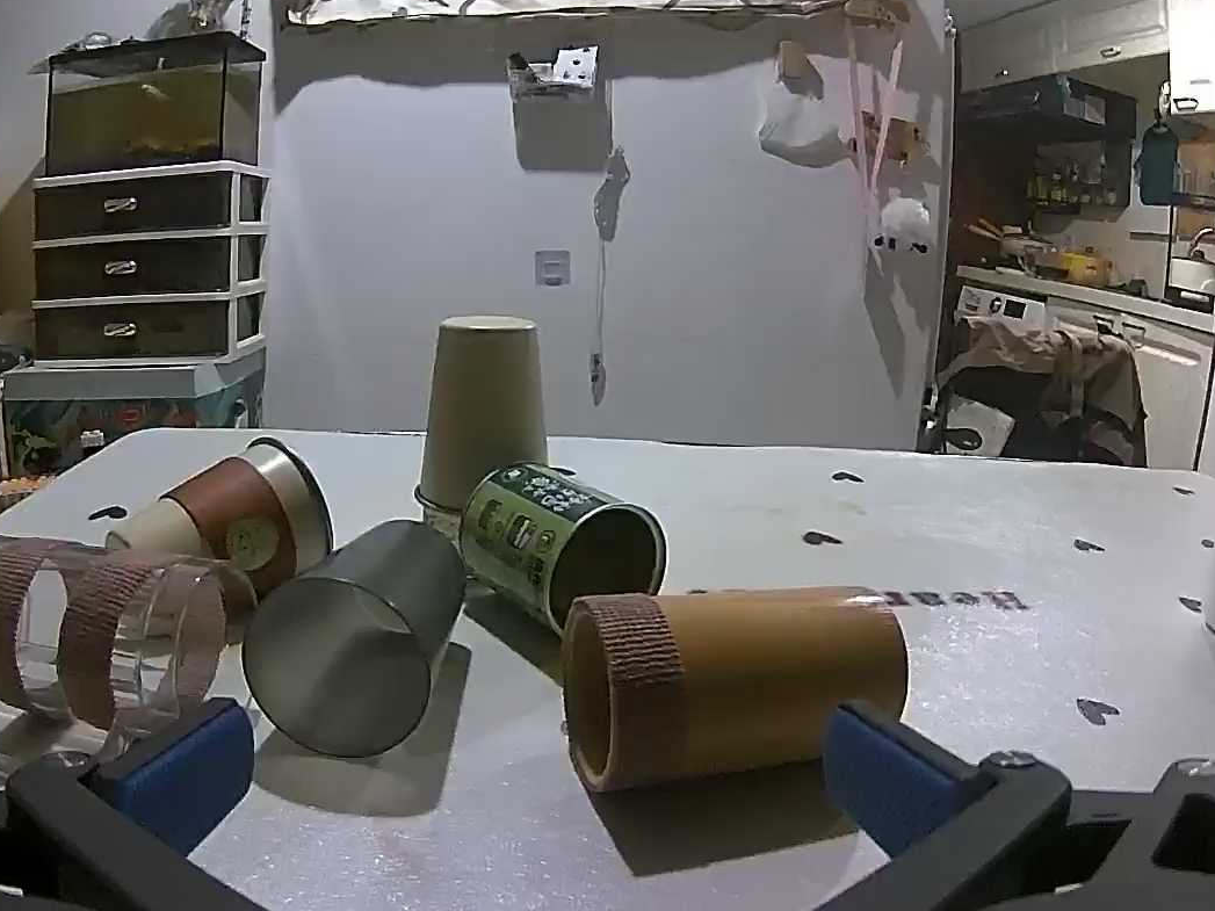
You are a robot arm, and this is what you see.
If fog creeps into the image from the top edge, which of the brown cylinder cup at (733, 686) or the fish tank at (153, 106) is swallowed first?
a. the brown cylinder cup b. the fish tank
b. the fish tank
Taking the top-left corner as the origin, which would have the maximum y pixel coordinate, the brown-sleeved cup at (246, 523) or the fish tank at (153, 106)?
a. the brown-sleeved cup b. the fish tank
a. the brown-sleeved cup
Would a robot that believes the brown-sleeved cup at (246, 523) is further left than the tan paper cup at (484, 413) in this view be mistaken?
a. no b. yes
a. no
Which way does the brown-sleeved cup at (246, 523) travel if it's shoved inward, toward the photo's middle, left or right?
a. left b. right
b. right
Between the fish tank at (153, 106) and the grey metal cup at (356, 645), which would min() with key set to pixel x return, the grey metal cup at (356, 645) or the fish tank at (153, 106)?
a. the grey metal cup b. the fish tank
b. the fish tank
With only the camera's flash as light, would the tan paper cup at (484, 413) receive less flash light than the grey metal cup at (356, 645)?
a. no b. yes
b. yes
